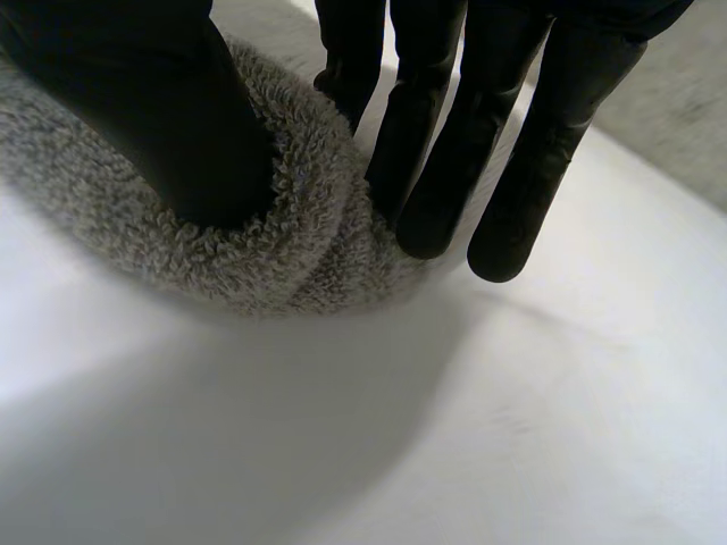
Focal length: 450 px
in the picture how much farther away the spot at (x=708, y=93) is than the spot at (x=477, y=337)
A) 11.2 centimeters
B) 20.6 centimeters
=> B
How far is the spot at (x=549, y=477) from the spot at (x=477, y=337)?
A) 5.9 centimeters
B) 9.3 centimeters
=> B
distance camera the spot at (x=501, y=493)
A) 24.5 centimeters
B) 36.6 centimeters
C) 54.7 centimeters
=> A
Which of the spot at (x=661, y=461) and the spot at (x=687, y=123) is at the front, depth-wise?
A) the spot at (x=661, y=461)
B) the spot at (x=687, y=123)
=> A
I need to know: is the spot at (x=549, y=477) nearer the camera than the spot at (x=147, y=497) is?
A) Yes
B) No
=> B
